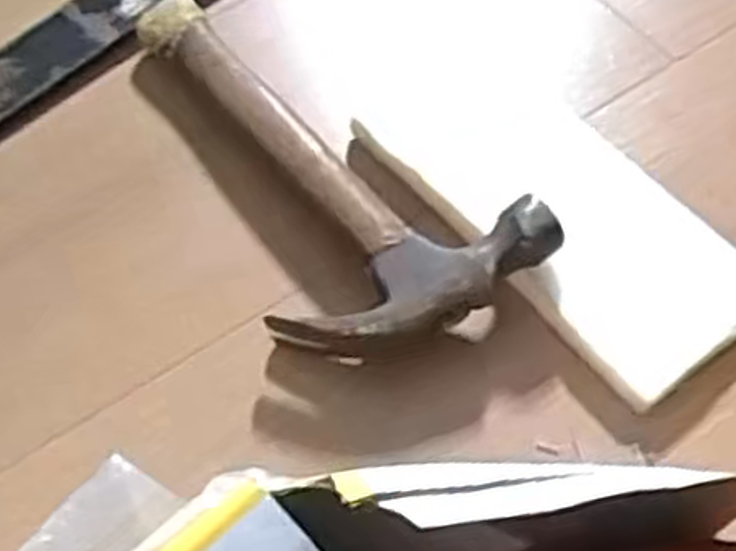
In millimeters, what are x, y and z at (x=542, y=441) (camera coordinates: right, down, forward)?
(85, 81, 538)

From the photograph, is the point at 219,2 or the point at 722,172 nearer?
the point at 722,172

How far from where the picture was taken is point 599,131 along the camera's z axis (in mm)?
645

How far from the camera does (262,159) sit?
619 mm

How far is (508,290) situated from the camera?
57.0 cm

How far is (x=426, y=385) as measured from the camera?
1.842ft

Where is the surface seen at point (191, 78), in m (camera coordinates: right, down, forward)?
(-0.105, -0.117, 0.640)

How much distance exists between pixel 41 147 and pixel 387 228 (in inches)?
8.83

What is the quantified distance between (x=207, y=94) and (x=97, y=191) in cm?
8.6

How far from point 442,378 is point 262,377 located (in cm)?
9.3

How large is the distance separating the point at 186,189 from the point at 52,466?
181mm

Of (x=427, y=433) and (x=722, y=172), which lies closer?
(x=427, y=433)

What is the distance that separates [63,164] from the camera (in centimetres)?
63.8

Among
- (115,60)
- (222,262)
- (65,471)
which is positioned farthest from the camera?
(115,60)

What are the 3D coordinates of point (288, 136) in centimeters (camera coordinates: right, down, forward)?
(-4.4, -7.8, 60.6)

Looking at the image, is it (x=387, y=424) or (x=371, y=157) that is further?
(x=371, y=157)

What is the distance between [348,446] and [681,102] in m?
0.297

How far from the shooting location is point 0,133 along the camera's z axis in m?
0.639

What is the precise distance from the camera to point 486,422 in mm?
544

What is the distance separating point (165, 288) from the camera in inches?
23.52

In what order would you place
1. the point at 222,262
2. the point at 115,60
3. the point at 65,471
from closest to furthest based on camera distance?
the point at 65,471, the point at 222,262, the point at 115,60

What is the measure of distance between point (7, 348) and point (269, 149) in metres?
0.181

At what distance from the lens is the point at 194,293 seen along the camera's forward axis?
59.6 cm
